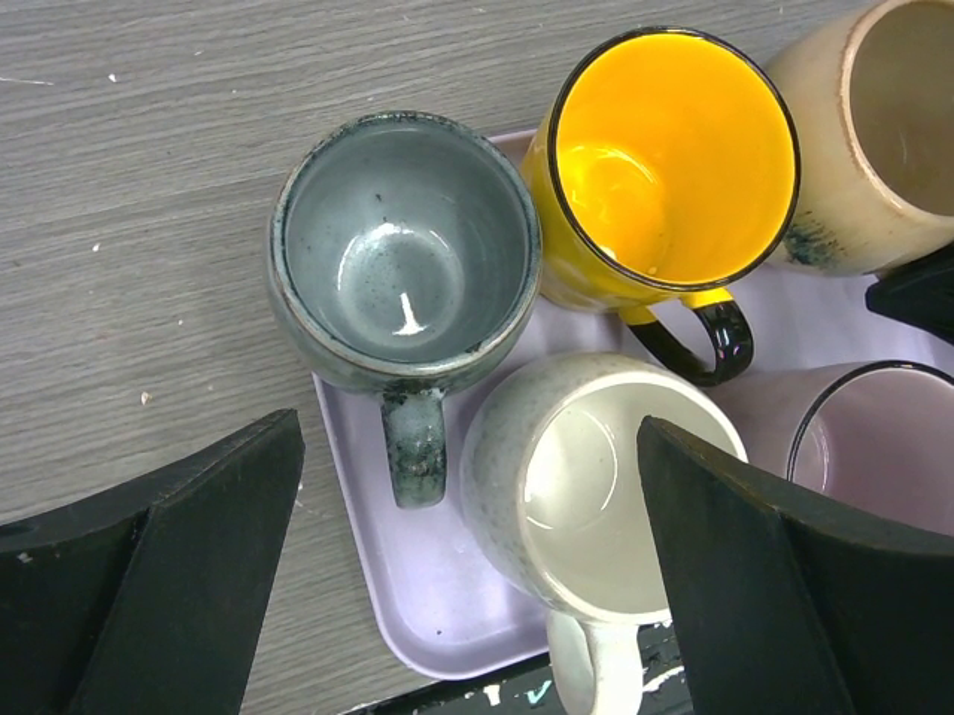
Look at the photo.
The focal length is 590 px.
Tell me the sideways distance I'd have to cover to line up with the mauve cup seen at 856,432.
A) right by 170 mm
B) left by 170 mm
A)
How far left or right of the fingertips is the yellow cup seen at 661,164?
A) left by 83 mm
B) right by 83 mm
B)
How far does the hand have to reach forward to get level with the yellow cup seen at 661,164?
A) 295 mm
B) 150 mm
B)
